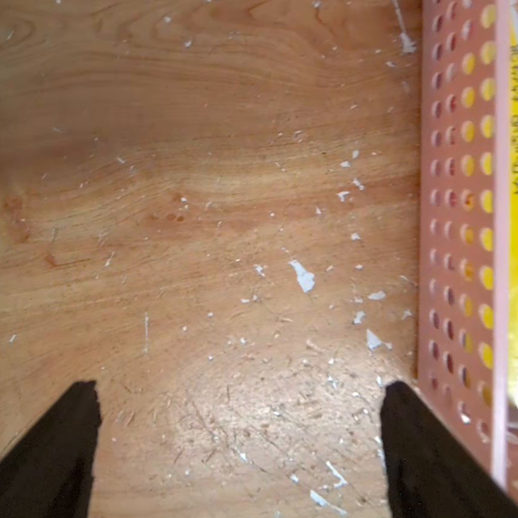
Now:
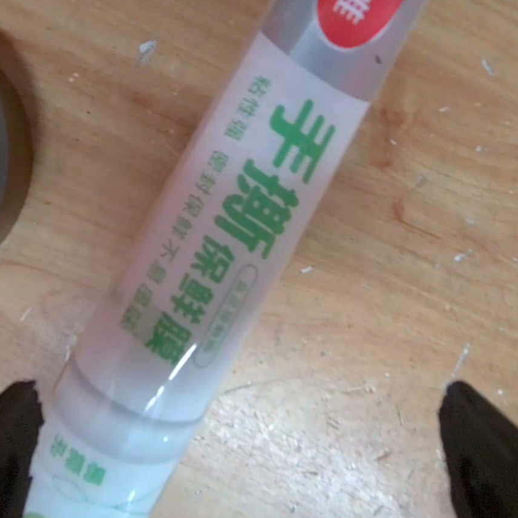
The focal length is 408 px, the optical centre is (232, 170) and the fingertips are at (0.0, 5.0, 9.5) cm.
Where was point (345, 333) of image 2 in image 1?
[60, 360]
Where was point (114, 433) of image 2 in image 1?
out of view
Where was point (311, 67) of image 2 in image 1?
out of view
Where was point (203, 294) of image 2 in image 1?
out of view
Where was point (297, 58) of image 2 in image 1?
out of view
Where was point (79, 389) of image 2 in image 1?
out of view
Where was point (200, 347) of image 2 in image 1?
out of view
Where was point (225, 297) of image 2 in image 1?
out of view
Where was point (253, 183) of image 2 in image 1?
out of view
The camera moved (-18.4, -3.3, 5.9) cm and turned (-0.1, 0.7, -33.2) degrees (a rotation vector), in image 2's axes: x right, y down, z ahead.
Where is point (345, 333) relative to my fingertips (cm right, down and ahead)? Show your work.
Same point in image 1: (60, 360)
Lens distortion: small
With the camera's turn undone = (60, 360) rotated by (0.1, -0.7, 33.2) degrees = (-22, 233)
Disparity in x = -22 − 345 = -367 px
Pixels from centre = -22 − 232 = -254 px
Depth = (focal length × move right − pixels from centre × move ahead) / disparity = (408 × (-18.4) − (-254) × 5.9) / (-367) = (-7507.2 − (-1498.6)) / (-367) = -6008.6 / (-367) = 16.4 cm
Right of the camera ≈ 4.5 cm
Down from the camera ≈ 6.1 cm
From the fingertips = (right, down, depth) − fingertips = (4.5, 6.1, 16.4) − (0.0, 5.0, 9.5) = (4.5, 1.1, 6.9) cm
If I closed now, would that point be between the fingertips? no
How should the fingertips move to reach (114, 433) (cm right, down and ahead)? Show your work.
Same point in image 1: out of view, so can't triangulate
Depth by eye ≈ 11.5 cm
Right of the camera ≈ -3.3 cm
Down from the camera ≈ 7.0 cm
From the fingertips = (right, down, depth) − fingertips = (-3.3, 7.0, 11.5) − (0.0, 5.0, 9.5) = (-3.3, 2.0, 2.0) cm
If I closed now, would that point be between the fingertips? no
